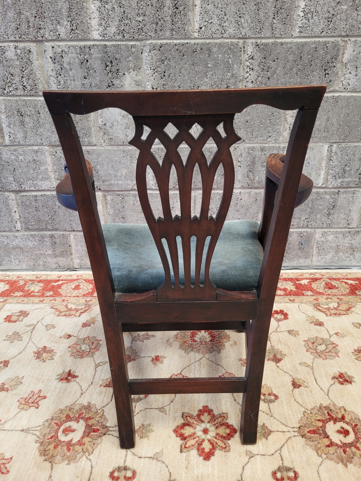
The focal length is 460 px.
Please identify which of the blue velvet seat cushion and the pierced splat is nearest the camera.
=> The pierced splat is nearer the lens.
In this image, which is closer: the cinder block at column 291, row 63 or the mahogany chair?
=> The mahogany chair is closest.
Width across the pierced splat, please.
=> It measures about 206 mm.
